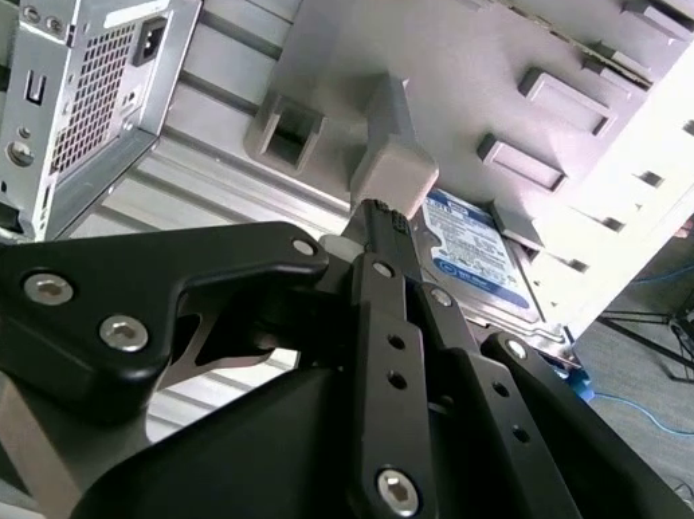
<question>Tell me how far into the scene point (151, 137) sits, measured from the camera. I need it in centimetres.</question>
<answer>34.6</answer>
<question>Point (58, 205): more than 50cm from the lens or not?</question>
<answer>No.</answer>
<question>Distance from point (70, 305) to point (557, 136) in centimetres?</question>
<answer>33.5</answer>
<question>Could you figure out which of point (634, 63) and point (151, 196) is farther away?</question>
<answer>point (151, 196)</answer>
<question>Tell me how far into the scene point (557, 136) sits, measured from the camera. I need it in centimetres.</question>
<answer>34.6</answer>
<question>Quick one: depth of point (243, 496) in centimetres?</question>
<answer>6.2</answer>
